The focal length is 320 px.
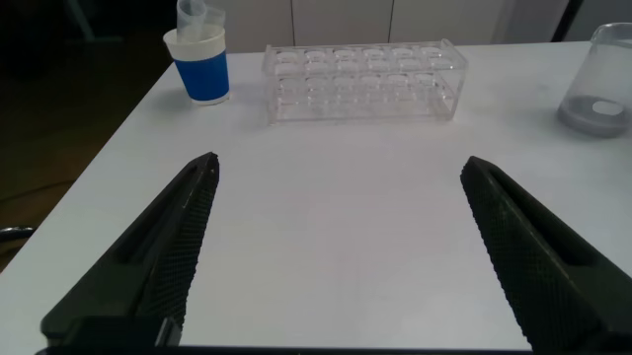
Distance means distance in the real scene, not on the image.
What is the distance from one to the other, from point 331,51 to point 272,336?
33.2 cm

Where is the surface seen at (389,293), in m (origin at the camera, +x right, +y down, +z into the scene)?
(0.059, 0.087, 0.237)

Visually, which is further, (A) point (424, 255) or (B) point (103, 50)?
(B) point (103, 50)

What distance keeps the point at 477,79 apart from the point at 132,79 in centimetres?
247.0

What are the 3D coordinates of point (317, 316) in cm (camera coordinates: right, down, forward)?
(0.5, 10.0, 22.8)

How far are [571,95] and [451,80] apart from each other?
0.138 metres

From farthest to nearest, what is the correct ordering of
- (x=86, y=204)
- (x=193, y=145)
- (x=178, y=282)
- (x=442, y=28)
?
(x=442, y=28) > (x=193, y=145) > (x=86, y=204) > (x=178, y=282)

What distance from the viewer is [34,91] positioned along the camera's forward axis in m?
2.248

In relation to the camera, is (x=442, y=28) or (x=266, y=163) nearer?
(x=266, y=163)

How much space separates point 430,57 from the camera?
388mm

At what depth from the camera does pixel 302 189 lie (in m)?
0.320

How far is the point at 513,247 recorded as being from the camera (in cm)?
8.7

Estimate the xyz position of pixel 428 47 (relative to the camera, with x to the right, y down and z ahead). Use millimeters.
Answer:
(149, -163, 402)

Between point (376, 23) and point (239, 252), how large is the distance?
1.273 metres

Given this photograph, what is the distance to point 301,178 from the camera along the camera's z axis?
0.331 meters

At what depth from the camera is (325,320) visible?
0.738 feet

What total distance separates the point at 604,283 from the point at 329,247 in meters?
0.211

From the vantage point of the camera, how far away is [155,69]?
7.971 ft

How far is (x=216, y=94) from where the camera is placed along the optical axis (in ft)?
1.470

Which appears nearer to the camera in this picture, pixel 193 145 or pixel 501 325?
pixel 501 325

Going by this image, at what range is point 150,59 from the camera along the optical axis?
8.397ft

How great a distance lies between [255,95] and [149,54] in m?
2.647

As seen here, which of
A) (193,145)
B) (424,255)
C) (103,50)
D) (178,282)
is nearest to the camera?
(178,282)
